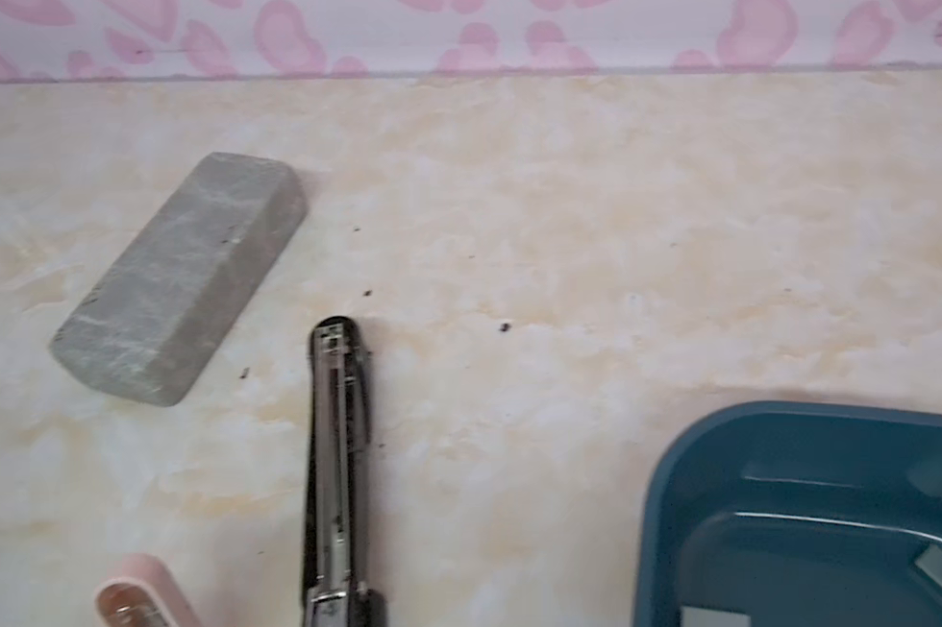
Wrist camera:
How wide should I open the fingers to get around the grey speckled block?
Options: 4 cm | 15 cm | 7 cm | 2 cm
7 cm
What's the physical length of the grey speckled block?
Options: 26 cm | 10 cm | 16 cm | 41 cm
16 cm
So how far away from us is the blue tray in this picture?
Options: 28 cm | 7 cm | 14 cm | 55 cm
28 cm
Please tell me the depth of the grey speckled block as seen from the camera.
Options: 18 cm | 34 cm
34 cm
